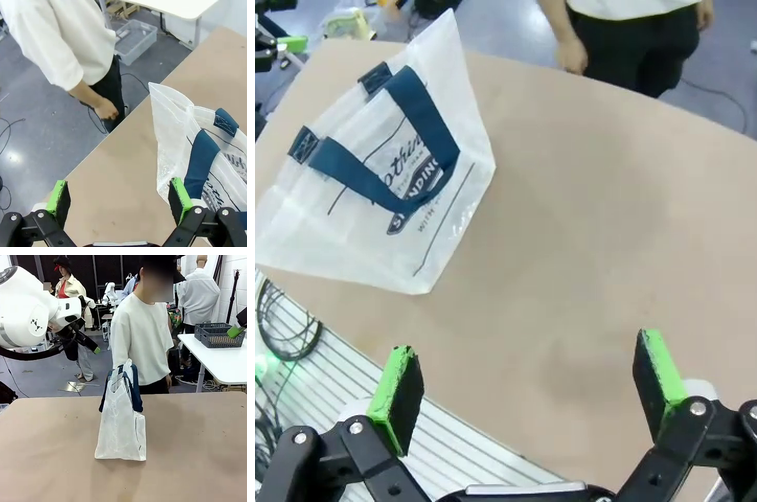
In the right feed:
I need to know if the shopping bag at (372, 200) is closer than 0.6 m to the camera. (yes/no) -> yes
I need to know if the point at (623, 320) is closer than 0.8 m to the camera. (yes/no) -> yes
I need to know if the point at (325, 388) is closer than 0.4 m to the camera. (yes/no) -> no
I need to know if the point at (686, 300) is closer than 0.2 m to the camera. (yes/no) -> no
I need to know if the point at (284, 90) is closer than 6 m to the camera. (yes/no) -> yes
